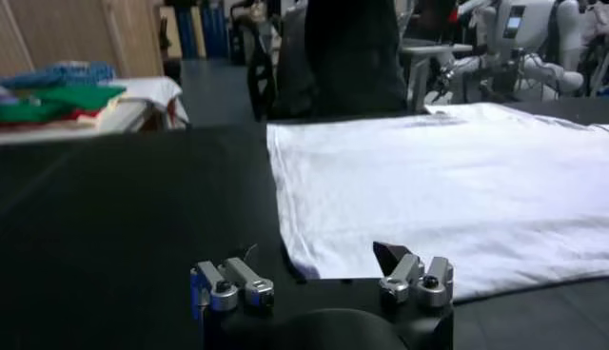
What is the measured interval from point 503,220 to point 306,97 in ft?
4.528

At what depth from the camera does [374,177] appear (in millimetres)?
424

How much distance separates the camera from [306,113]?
5.502 feet

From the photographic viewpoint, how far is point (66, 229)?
0.345m

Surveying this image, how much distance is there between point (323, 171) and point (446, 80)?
1.889m

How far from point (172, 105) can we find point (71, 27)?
1171mm

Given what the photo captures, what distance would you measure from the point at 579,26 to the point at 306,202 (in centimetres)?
192.1

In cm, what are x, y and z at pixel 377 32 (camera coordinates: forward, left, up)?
(100.3, -23.4, 46.1)

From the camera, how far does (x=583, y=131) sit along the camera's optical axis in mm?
537

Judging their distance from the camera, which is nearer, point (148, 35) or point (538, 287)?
point (538, 287)

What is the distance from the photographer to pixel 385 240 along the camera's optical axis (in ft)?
1.029

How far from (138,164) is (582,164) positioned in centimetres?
65.2

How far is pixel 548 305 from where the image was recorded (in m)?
0.242

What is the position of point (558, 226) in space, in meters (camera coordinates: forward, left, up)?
(0.322, -0.264, -0.053)

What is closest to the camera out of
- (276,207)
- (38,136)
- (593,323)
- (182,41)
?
(593,323)

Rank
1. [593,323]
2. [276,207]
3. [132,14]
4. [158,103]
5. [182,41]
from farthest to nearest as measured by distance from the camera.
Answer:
[182,41] → [132,14] → [158,103] → [276,207] → [593,323]

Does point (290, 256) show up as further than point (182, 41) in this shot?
No

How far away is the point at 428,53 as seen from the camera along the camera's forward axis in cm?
149.3

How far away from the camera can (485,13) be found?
6.193ft

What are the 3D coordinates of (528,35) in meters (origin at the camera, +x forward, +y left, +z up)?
(1.660, -1.202, 0.753)

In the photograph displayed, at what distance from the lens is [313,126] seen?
60.1 centimetres

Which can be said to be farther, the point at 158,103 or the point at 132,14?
the point at 132,14

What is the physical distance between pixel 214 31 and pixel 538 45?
18.368 feet
